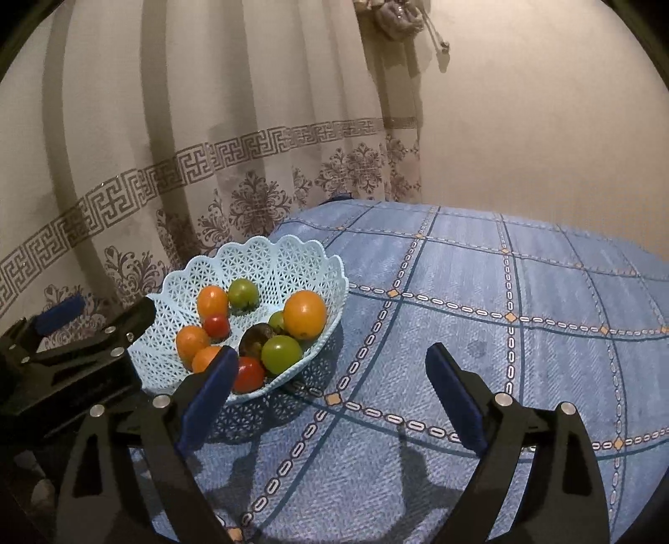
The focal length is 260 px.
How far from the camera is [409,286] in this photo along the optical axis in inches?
10.50

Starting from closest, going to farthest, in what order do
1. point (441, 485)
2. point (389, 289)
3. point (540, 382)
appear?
point (441, 485) < point (540, 382) < point (389, 289)

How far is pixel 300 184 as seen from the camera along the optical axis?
1.890 feet

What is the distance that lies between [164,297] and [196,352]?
0.096 metres

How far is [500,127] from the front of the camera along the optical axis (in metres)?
0.723

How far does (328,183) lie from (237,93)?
0.320 meters

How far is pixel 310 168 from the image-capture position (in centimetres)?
57.4

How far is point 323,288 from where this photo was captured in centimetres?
24.7

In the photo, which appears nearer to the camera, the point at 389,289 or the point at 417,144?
the point at 389,289

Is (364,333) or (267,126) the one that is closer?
(364,333)

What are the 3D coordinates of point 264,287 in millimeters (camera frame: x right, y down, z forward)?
(-79, 13, 292)

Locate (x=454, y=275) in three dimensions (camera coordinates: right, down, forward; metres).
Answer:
(0.140, -0.001, 0.271)

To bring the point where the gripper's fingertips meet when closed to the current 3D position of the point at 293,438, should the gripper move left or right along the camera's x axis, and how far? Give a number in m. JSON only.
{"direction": "left", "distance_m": 0.028}

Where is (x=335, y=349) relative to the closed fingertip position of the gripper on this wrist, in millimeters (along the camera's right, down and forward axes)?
(2, 27, 89)

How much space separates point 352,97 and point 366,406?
68.2 centimetres

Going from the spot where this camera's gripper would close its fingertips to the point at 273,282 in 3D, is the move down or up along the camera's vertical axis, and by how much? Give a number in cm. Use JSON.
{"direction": "up", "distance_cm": 2.9}

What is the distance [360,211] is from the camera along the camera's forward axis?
0.472 metres

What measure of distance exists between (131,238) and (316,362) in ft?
0.801

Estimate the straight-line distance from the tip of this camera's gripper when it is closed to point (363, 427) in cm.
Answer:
7.4

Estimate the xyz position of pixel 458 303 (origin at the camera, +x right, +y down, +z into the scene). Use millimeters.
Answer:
(127, 28, 237)

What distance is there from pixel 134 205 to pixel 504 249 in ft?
1.554

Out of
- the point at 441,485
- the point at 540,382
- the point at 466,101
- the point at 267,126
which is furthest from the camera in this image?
the point at 466,101

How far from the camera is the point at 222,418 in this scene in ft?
0.551

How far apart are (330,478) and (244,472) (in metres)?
0.059

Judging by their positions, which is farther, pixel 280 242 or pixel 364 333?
pixel 280 242

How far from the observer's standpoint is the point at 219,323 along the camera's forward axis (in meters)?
0.231

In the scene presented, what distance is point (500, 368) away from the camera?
0.169m
